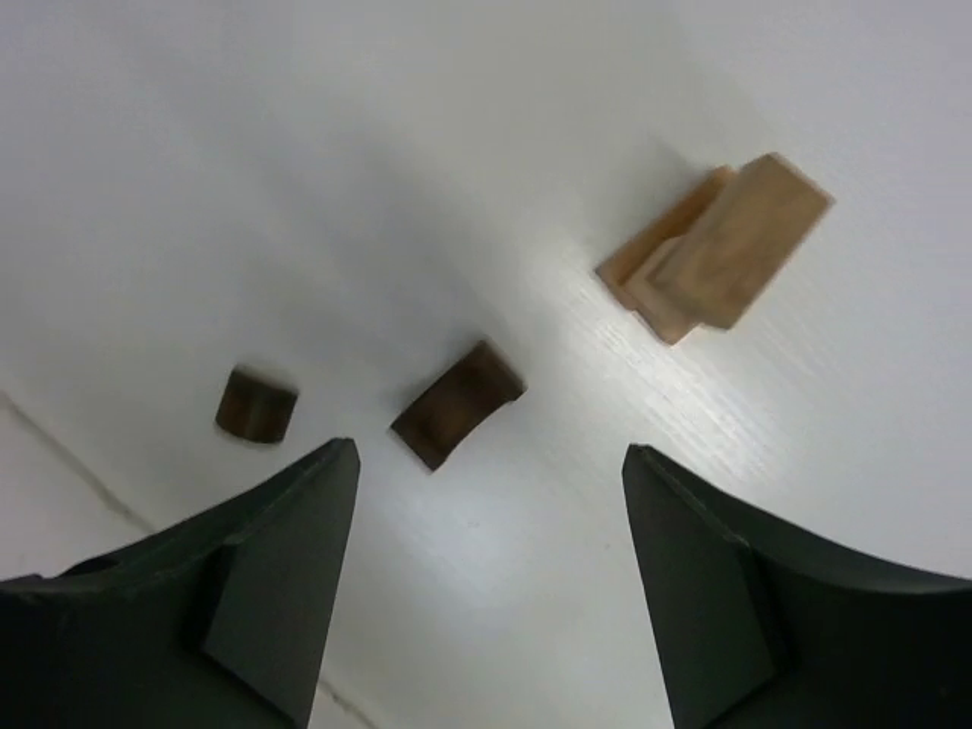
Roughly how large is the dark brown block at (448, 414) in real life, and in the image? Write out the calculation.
Physical size ≈ 5.9 cm
Edge pixels: (411, 448), (505, 364)
Size in the image = √((505 - 411)² + (448 - 364)²) = 126 px
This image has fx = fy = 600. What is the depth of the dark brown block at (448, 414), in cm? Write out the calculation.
Distance from the camera = focal length · physical size / size in the image = 600 · 5.9 / 126 = 28.1 cm
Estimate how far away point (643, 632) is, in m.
0.32
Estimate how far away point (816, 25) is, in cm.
26.4
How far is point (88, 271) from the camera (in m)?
0.29
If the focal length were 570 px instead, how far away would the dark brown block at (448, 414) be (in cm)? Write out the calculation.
Distance from the camera = focal length · physical size / size in the image = 570 · 5.9 / 126 = 26.7 cm
